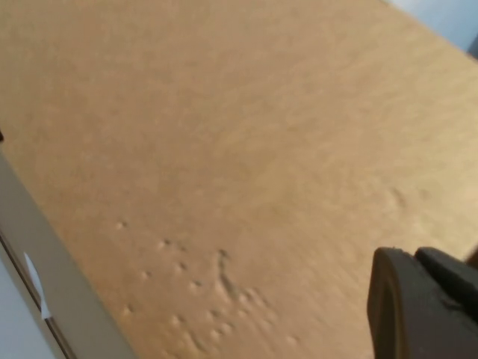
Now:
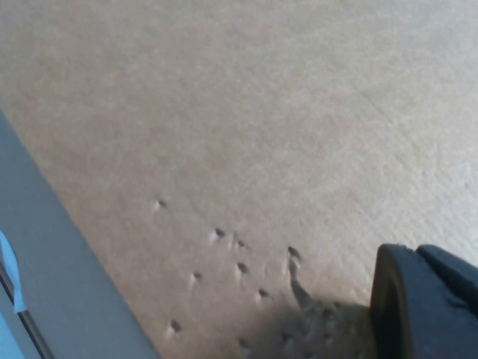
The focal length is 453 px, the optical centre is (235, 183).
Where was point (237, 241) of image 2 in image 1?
[180, 247]
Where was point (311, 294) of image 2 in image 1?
[235, 282]
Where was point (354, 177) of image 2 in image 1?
[276, 195]
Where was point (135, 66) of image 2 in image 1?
[107, 125]
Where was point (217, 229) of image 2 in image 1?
[165, 239]
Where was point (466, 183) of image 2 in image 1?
[372, 193]
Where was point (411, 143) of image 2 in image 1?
[327, 164]
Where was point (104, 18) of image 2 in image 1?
[84, 90]
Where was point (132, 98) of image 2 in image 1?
[104, 149]
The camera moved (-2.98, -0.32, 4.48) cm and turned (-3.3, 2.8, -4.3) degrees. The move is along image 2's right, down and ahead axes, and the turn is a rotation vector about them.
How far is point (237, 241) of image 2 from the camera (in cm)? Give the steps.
Match in image 1: (180, 247)
Lens distortion: small
Without the rotation = (180, 247) rotated by (3.3, -2.8, 4.3) degrees = (154, 216)
Shift in x = 154 − 237 = -83 px
Pixels from centre = 154 − 235 = -81 px
Depth = (focal length × move right − pixels from centre × move ahead) ÷ shift = (453 × (-2.98) − (-81) × 4.48) ÷ (-83) = (-1349.94 − (-362.88)) ÷ (-83) = -987.06 ÷ (-83) = 11.9 cm
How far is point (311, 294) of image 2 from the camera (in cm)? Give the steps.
Match in image 1: (235, 282)
Lens distortion: small
Without the rotation = (235, 282) rotated by (3.3, -2.8, 4.3) degrees = (207, 254)
Shift in x = 207 − 311 = -104 px
Pixels from centre = 207 − 235 = -28 px
Depth = (focal length × move right − pixels from centre × move ahead) ÷ shift = (453 × (-2.98) − (-28) × 4.48) ÷ (-104) = (-1349.94 − (-125.44)) ÷ (-104) = -1224.5 ÷ (-104) = 11.8 cm
